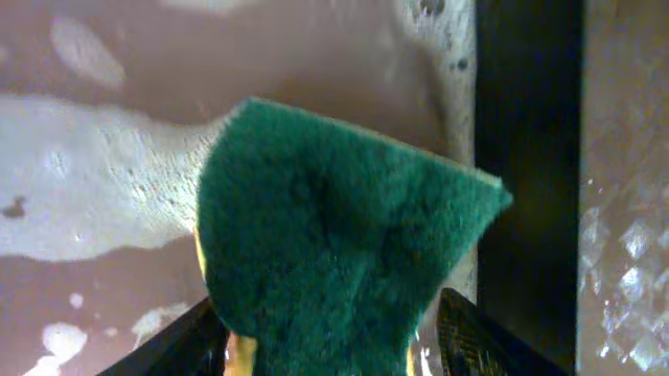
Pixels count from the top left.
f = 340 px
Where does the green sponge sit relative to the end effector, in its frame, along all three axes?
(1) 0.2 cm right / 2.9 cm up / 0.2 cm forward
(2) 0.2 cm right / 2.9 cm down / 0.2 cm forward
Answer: (1) 0.2 cm right / 2.9 cm up / 0.2 cm forward
